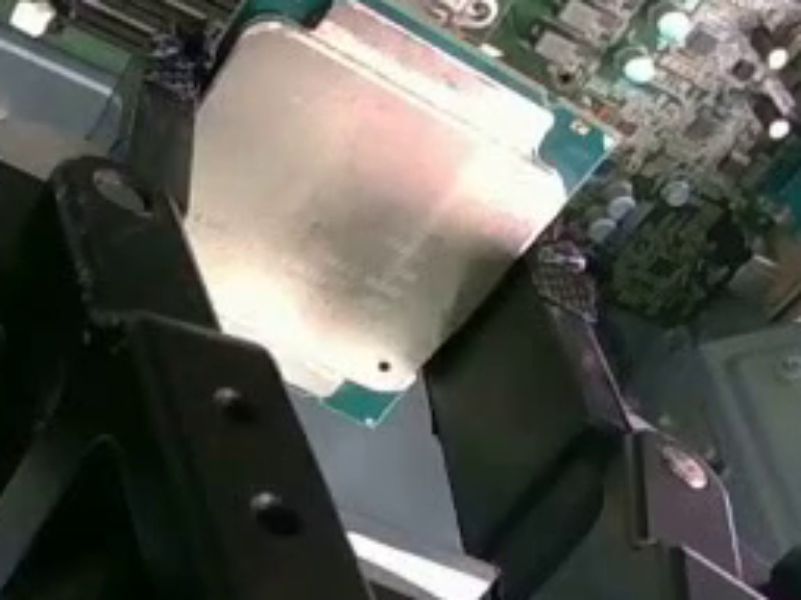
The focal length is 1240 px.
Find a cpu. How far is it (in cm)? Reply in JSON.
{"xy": [361, 198], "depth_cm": 14.5}
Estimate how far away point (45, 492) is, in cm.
9.8
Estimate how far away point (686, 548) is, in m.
0.105
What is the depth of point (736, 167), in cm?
35.7
